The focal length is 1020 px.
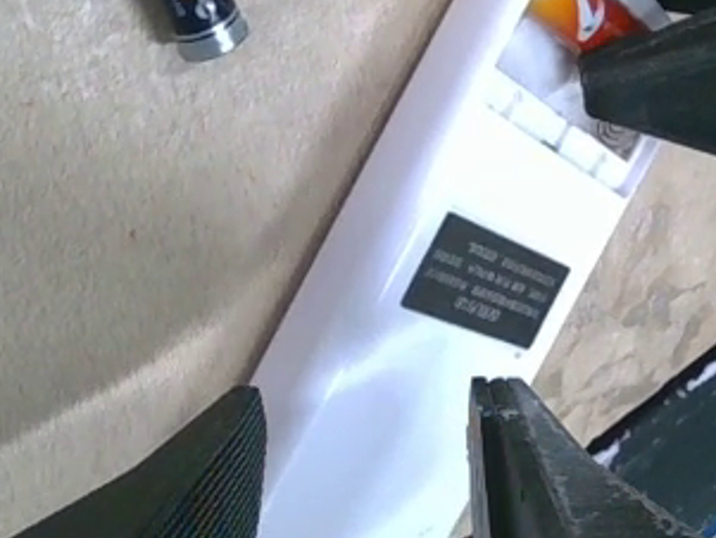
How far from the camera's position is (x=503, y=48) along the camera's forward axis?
16.0 centimetres

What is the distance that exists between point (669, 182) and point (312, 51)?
10.5 cm

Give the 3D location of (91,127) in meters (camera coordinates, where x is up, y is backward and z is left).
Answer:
(0.019, -0.140, 0.036)

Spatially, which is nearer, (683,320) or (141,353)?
(141,353)

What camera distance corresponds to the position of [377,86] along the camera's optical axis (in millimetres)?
166

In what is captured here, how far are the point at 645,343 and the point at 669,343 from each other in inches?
0.40

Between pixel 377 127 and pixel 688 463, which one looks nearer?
pixel 377 127

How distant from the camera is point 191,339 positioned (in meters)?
0.165

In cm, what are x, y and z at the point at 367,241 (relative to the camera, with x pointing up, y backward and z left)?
(0.4, -16.3, -0.2)

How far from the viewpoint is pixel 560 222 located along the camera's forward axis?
0.180 metres

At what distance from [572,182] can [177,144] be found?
71 millimetres

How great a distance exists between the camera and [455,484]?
0.189 m

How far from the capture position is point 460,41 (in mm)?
162

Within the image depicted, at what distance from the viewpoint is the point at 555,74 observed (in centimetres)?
16.8

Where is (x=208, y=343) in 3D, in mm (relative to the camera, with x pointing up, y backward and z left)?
(-12, -167, 24)

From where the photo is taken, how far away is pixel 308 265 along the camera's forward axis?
0.173 m

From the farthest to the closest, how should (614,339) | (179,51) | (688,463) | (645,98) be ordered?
1. (688,463)
2. (614,339)
3. (645,98)
4. (179,51)

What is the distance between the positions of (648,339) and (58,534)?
0.596 ft

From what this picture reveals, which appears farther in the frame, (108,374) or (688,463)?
(688,463)

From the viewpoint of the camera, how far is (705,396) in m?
0.271

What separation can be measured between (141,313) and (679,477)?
0.587 feet

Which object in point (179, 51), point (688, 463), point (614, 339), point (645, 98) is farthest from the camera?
point (688, 463)

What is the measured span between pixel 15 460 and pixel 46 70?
5.8 cm
